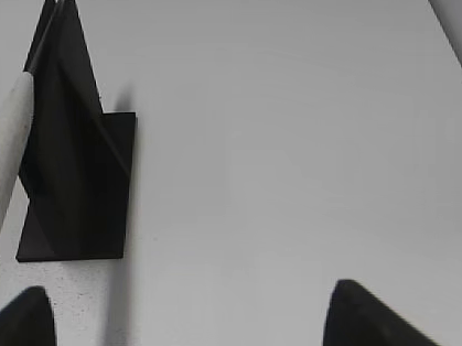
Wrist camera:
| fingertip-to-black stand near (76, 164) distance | 28 cm |
